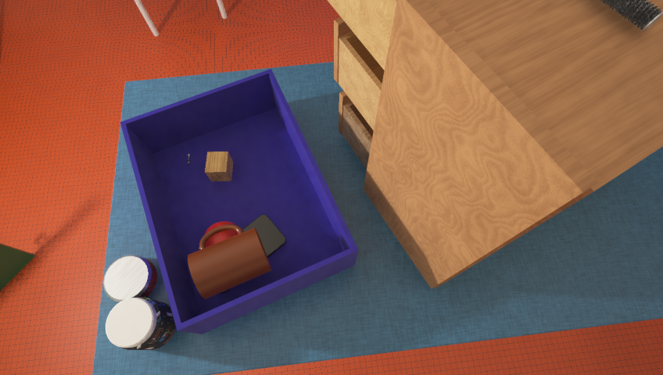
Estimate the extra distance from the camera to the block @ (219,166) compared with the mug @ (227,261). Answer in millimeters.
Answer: roughly 168 millimetres
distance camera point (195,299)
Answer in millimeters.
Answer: roughly 706 millimetres
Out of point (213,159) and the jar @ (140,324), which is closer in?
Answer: the jar @ (140,324)
